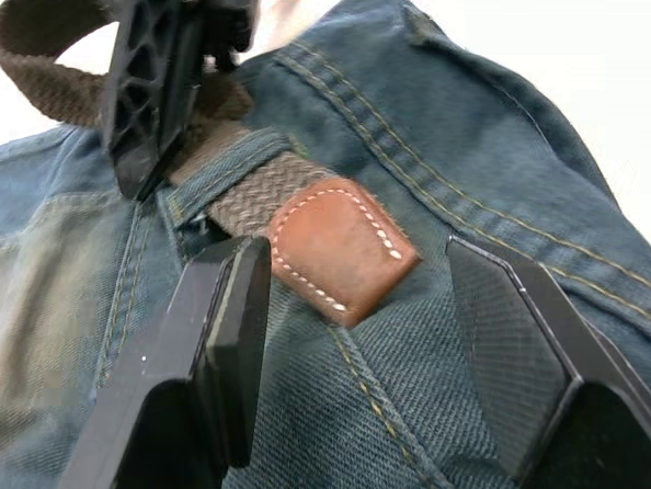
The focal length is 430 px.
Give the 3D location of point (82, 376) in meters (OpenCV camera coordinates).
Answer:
(-0.069, 0.038, 0.121)

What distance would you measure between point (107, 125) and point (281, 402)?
4.13 inches

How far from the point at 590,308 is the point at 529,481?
1.90 inches

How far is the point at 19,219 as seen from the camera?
0.593 feet

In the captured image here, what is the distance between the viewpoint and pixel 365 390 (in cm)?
8.8

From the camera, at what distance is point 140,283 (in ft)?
0.451

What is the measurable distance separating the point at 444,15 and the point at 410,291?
0.425ft

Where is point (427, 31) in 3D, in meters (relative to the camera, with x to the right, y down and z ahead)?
(0.039, -0.082, 0.165)

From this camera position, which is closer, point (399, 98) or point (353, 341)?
point (353, 341)

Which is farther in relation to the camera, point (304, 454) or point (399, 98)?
point (399, 98)

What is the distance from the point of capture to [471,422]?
8.1cm

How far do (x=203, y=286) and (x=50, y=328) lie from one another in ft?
0.317

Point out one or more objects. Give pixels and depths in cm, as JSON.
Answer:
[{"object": "braided belt", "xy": [335, 249], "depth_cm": 11.3}]

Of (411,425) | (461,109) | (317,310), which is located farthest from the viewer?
(461,109)

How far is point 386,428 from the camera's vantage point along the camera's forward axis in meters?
0.083

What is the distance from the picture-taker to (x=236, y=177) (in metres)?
0.134

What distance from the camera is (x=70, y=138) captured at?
198mm

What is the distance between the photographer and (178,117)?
13.8cm
